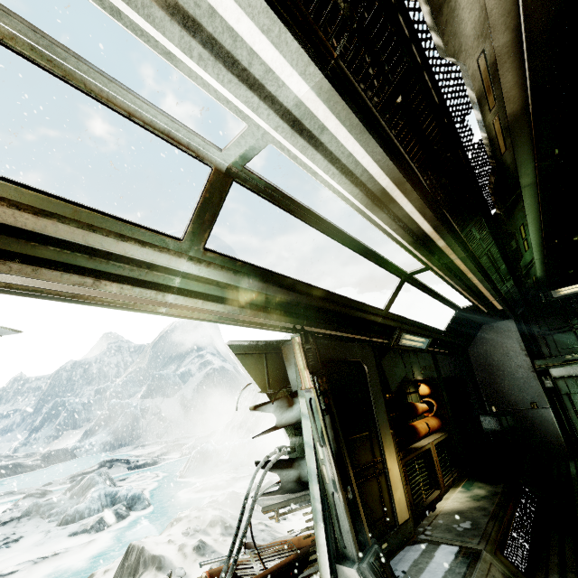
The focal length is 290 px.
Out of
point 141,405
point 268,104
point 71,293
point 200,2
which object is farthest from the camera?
point 141,405

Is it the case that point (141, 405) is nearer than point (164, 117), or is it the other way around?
point (164, 117)

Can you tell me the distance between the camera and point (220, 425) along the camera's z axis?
42562 millimetres

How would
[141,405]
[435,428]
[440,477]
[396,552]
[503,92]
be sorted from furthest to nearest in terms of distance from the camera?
1. [141,405]
2. [435,428]
3. [440,477]
4. [396,552]
5. [503,92]

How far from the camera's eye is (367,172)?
241cm

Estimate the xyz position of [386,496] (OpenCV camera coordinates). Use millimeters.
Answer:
(1287, 2747, 3830)

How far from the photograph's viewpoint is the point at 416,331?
6227 mm

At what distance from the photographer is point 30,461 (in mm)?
27469

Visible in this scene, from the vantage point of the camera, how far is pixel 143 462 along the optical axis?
19.9 metres

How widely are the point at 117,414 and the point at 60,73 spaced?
47.7 meters

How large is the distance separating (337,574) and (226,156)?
403 centimetres

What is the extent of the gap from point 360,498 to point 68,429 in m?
56.1

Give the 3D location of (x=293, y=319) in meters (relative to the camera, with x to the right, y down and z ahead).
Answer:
(0.05, 0.36, 3.46)

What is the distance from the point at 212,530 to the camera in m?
5.04

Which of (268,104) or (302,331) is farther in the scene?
(302,331)

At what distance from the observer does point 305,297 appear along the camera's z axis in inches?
135

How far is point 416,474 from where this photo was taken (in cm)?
489

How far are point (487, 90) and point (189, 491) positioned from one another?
15314 millimetres

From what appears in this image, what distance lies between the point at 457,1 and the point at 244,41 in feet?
4.82

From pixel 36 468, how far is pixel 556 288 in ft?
126

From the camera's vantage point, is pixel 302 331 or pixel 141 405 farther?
pixel 141 405

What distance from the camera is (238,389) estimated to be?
163ft

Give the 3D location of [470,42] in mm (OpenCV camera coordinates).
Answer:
(1310, -1771, 2080)
